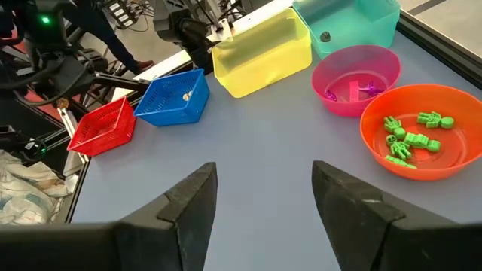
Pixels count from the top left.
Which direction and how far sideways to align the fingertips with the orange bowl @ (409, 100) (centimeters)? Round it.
Around 20 centimeters right.
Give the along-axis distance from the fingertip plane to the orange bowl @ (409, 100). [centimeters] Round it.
Roughly 21 centimeters.
